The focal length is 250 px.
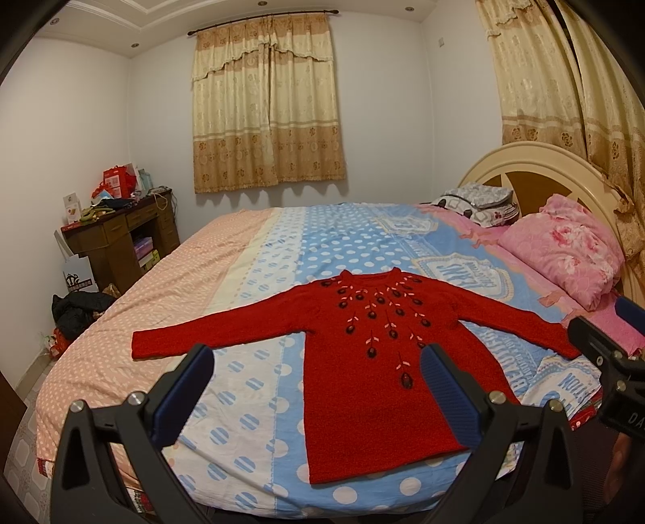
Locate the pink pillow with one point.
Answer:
[564, 246]

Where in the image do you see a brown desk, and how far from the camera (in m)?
(117, 238), 1.400 m

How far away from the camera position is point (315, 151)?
2.082 meters

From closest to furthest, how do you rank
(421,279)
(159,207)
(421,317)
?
(421,317)
(421,279)
(159,207)

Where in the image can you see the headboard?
(536,161)

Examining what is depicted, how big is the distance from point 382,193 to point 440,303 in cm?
204.2

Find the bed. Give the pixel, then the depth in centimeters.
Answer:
(250,257), 83.8 centimeters

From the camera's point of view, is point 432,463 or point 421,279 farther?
point 421,279

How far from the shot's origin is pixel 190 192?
7.362 feet

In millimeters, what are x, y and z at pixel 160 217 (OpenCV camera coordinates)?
(-1511, -558, 2014)

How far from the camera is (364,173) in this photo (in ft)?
7.285

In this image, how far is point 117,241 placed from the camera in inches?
55.09

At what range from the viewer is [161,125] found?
1.879 metres

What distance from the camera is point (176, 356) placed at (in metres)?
0.411

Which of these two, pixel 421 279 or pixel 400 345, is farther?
pixel 421 279

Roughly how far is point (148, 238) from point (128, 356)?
2007mm

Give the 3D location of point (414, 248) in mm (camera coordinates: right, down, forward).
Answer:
(360, -95, 840)

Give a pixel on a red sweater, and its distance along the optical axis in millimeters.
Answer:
[375, 374], 367 millimeters

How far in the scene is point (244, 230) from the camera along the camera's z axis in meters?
1.143

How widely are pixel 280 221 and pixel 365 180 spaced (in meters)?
1.368

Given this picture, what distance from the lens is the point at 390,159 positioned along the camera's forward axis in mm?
2148

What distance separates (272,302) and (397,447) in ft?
1.385
